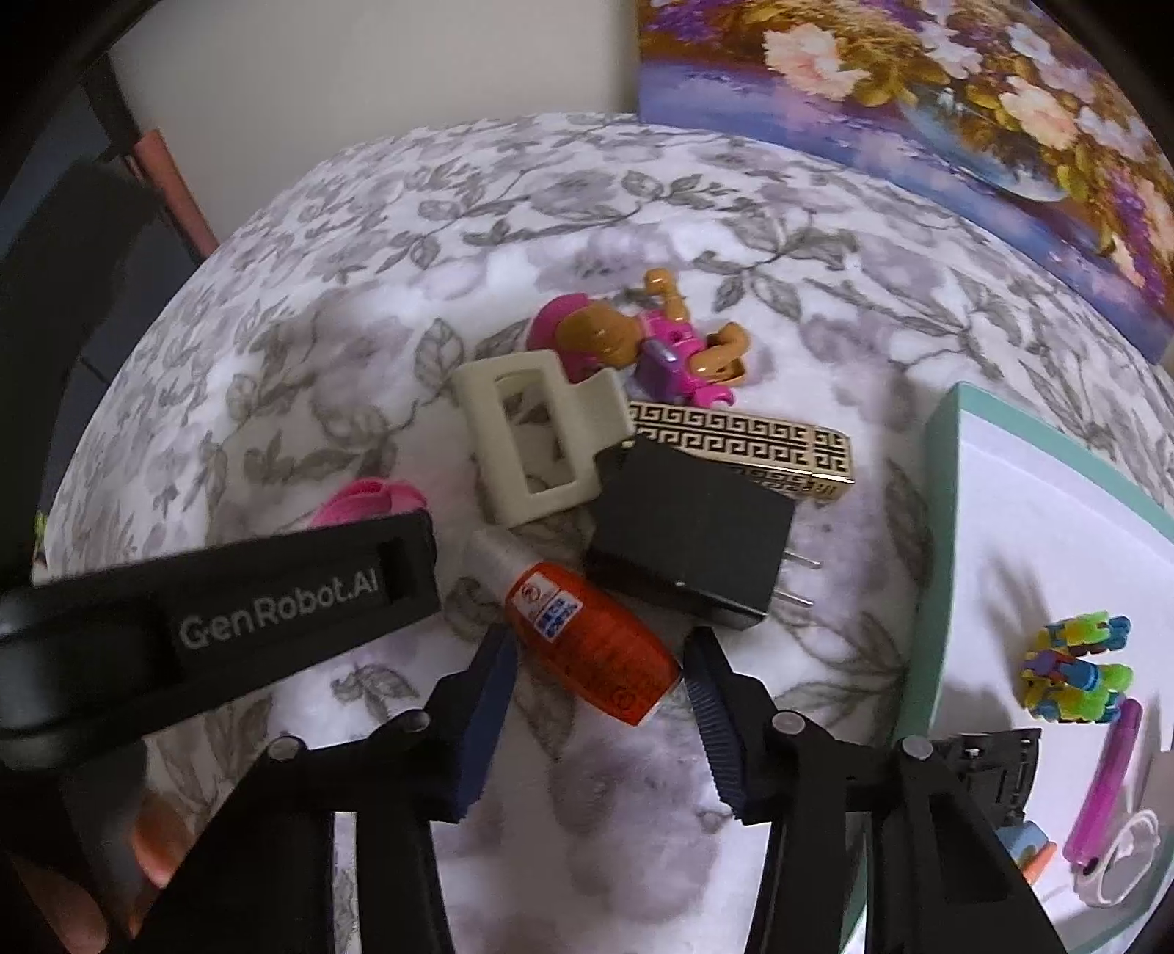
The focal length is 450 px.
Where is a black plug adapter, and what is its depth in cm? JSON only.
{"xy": [690, 547], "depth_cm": 11.6}
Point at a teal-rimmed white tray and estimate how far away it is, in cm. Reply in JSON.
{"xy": [946, 557], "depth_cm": 10.6}
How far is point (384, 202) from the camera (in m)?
0.29
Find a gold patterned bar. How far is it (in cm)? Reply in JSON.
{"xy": [742, 448], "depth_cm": 13.9}
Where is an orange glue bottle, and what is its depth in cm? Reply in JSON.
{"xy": [594, 635], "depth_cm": 11.7}
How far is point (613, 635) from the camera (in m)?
0.12
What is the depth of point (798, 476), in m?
0.14
